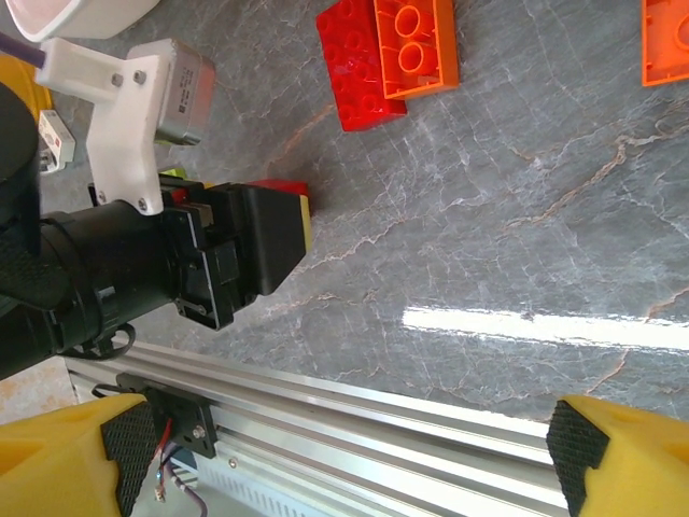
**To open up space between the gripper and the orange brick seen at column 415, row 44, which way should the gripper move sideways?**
left

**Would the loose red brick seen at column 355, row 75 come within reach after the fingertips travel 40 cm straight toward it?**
Yes

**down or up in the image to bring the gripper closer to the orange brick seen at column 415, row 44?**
up

